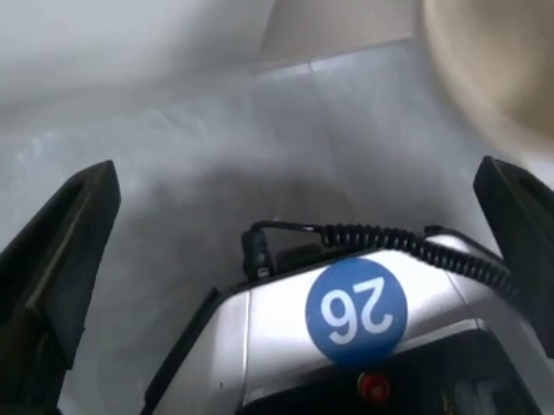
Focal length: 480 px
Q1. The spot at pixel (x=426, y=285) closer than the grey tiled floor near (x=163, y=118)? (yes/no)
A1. Yes

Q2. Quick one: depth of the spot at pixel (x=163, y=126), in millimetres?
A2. 661 mm

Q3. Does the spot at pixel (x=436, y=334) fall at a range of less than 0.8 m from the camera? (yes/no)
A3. Yes

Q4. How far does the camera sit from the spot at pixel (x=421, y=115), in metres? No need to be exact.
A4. 0.74 m

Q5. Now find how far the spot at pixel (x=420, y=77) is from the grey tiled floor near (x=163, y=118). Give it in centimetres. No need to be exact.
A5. 39 cm

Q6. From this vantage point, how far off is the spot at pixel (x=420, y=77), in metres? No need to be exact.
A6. 0.74 m

